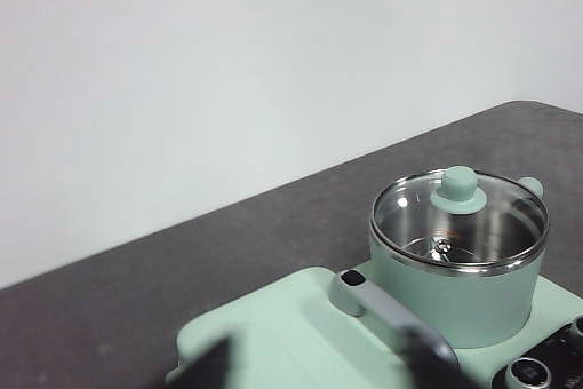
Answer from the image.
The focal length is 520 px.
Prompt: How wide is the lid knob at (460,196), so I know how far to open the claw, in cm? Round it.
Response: For the lid knob at (460,196), the width is 4 centimeters.

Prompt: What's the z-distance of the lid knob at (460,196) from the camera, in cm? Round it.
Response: Measured from the camera, the lid knob at (460,196) is 45 centimeters away.

